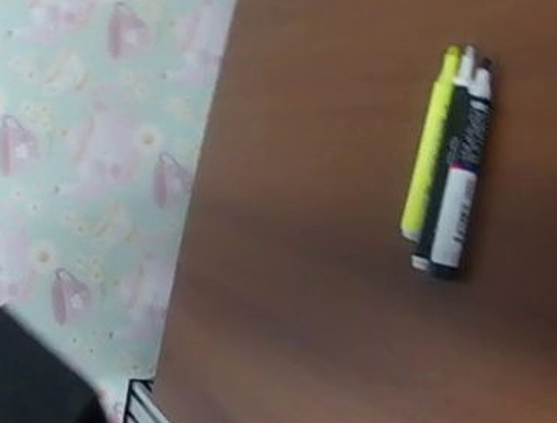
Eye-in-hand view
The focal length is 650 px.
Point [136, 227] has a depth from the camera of 0.763 m.
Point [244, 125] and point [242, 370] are 0.239 m apart.
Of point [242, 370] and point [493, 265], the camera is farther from point [242, 370].
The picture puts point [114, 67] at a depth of 0.720 m.
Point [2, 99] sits 0.664 m from the camera.
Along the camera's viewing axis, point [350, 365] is 0.435 m out.
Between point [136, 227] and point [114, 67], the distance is 0.191 m.
